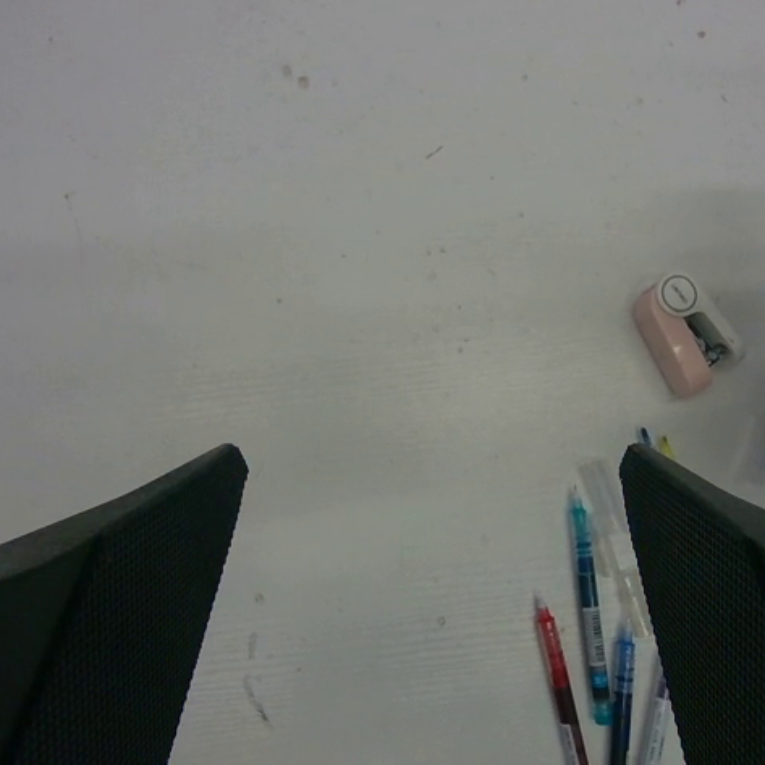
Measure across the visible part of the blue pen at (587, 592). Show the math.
True size: about 12.3 cm
Edge pixels: (575, 487), (604, 724)
Apparent size = sqrt((604 - 575)^2 + (724 - 487)^2) = 239 px
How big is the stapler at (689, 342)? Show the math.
True size: about 5.6 cm
Edge pixels: (651, 289), (711, 371)
Apparent size = sqrt((711 - 651)^2 + (371 - 289)^2) = 102 px
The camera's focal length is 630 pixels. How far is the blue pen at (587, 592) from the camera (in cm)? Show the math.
Distance from the camera = focal length * true size / apparent size = 630 * 12.3 / 239 = 32.4 cm
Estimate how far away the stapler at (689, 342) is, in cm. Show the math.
Distance from the camera = focal length * true size / apparent size = 630 * 5.6 / 102 = 34.6 cm
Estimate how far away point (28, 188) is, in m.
0.327
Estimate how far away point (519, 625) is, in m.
0.330
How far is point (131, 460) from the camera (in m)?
0.313
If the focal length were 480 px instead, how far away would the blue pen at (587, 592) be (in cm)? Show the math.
Distance from the camera = focal length * true size / apparent size = 480 * 12.3 / 239 = 24.7 cm
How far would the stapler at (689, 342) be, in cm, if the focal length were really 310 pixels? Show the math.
Distance from the camera = focal length * true size / apparent size = 310 * 5.6 / 102 = 17.0 cm
